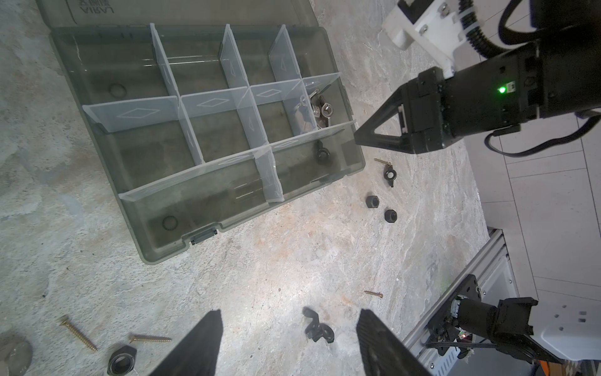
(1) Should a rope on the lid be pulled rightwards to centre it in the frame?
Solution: Yes
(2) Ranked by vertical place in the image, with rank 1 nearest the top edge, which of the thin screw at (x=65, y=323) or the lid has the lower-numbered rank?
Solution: The lid
